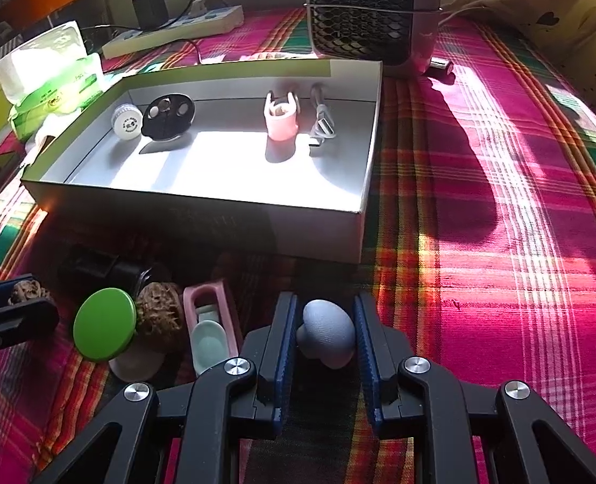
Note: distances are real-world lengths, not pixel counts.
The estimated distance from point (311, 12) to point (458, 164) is 18 cm.
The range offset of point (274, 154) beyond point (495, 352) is 9 cm.
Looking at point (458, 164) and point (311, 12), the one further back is point (311, 12).
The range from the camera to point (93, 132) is 24 cm.
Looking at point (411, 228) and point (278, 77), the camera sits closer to point (411, 228).
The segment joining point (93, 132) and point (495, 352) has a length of 33 cm.
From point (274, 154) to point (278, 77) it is 8 cm.
